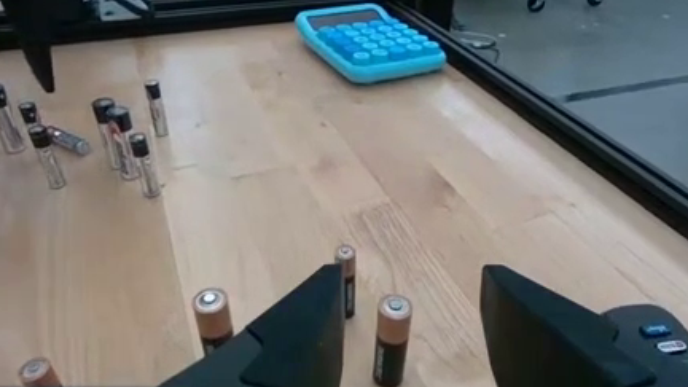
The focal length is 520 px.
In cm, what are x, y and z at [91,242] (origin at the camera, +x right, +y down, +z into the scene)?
(-14.7, 2.9, 30.6)

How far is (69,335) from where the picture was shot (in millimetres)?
254

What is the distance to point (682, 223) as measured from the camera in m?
0.32

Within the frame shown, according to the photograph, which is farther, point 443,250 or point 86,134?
point 86,134

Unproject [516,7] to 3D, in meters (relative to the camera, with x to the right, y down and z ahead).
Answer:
(1.188, -1.279, 3.484)

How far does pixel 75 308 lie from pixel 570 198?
1.013 feet

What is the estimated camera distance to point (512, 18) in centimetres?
329.5

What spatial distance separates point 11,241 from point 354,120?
0.25 m

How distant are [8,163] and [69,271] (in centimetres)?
13.7

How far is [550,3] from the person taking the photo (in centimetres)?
356.3

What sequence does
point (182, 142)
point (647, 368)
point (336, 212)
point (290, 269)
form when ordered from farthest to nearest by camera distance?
point (182, 142) → point (336, 212) → point (290, 269) → point (647, 368)

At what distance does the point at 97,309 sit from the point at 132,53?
0.35 metres

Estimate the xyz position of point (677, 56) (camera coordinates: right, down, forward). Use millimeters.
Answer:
(1898, -780, 2834)

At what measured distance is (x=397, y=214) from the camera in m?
0.33

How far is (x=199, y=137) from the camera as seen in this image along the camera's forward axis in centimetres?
40.7

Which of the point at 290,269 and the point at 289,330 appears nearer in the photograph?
the point at 289,330

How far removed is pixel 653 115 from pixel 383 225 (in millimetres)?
2378

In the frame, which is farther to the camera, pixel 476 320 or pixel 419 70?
pixel 419 70

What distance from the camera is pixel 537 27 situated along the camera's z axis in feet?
10.38

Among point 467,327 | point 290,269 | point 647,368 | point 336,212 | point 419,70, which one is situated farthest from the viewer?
point 419,70

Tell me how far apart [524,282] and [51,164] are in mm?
335

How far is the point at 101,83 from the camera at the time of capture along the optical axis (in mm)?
483

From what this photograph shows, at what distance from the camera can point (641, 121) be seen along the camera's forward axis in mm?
2194
